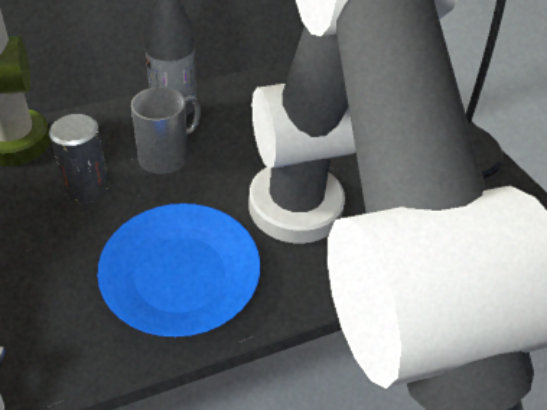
**Question:** Where along the depth axis is the spot at pixel (x=292, y=394), counting from the camera (centimetres)? Digits only.
**Answer:** 140.1

**Question:** Looking at this photo, what's the depth of the plate at (x=178, y=270) (centimetres)? Digits only.
**Answer:** 79.4

**Question:** From the camera, how far is the can at (x=80, y=158) (centimetres)? Digits only.
**Answer:** 79.9

**Question:** Pick the nearer of the spot at pixel (x=10, y=0) and the bottle at (x=169, y=35).
**Answer:** bottle at (x=169, y=35)

